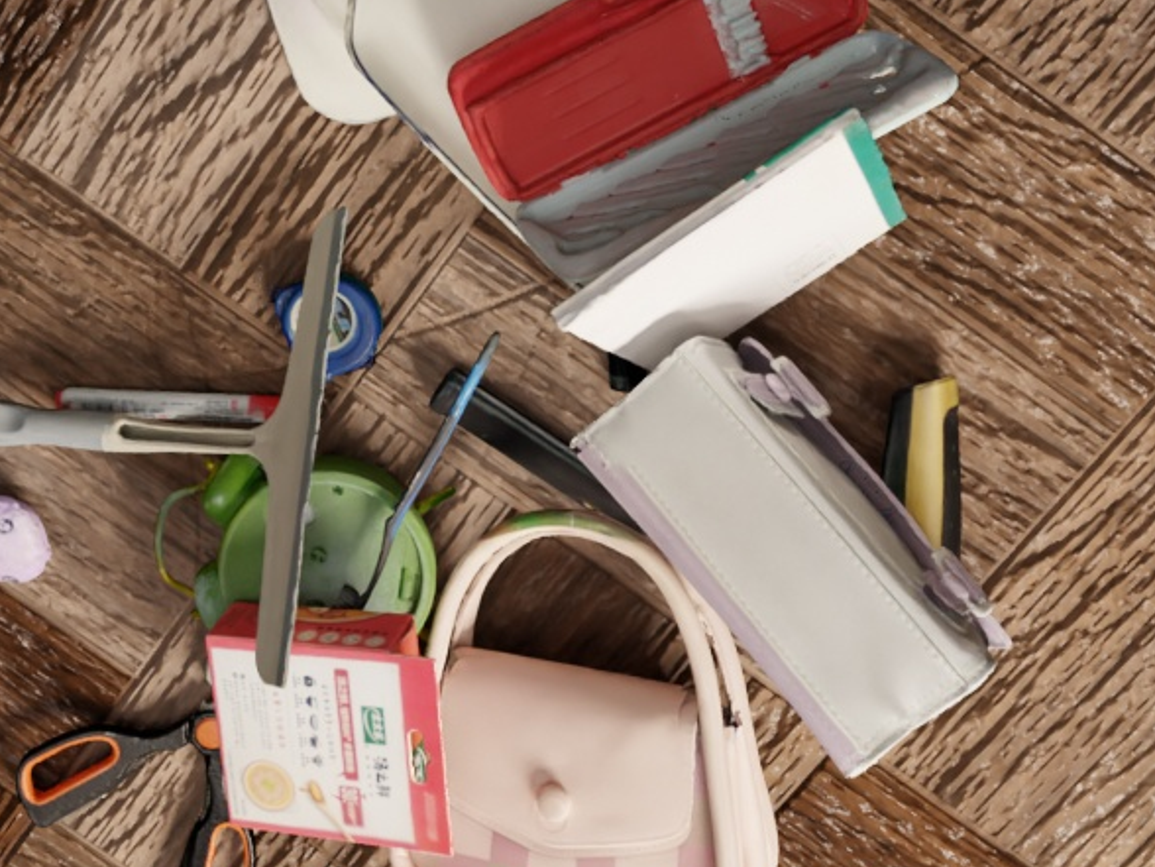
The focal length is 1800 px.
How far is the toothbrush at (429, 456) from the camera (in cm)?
92.7
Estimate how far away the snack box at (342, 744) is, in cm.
93.0
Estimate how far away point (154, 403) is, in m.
0.98
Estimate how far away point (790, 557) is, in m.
0.81
